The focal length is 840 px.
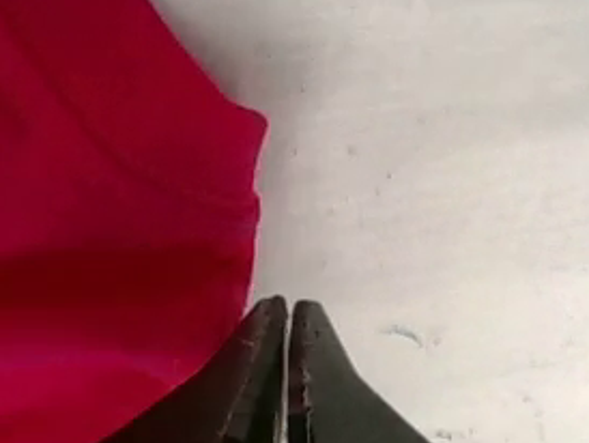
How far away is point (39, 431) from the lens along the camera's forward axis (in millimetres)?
196

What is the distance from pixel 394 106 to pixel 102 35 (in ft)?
0.185

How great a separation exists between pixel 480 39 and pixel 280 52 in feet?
0.124

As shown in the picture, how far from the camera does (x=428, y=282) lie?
0.645ft

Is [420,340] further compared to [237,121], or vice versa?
[420,340]

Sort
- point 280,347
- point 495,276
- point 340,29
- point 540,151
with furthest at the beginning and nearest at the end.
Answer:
point 495,276 → point 540,151 → point 340,29 → point 280,347

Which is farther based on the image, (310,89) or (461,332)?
(461,332)

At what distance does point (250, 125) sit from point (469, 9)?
0.148ft

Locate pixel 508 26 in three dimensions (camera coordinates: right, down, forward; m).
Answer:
(0.040, -0.036, 0.155)

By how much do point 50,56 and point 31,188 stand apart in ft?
0.089

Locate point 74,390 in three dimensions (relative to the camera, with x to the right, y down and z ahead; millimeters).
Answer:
(-49, 37, 187)

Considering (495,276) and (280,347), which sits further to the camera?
(495,276)

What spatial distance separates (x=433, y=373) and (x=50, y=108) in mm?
122

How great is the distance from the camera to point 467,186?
0.179m

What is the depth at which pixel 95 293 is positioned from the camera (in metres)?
0.172

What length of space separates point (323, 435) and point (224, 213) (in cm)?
8.7

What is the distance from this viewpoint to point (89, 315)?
17.3 cm

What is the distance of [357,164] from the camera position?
0.170 metres

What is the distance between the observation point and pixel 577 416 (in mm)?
246

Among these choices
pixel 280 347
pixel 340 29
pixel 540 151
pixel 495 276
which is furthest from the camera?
pixel 495 276

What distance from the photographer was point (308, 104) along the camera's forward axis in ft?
0.522

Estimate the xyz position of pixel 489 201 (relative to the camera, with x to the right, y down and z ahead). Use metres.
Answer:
(0.043, -0.004, 0.184)

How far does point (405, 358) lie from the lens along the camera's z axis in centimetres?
21.4
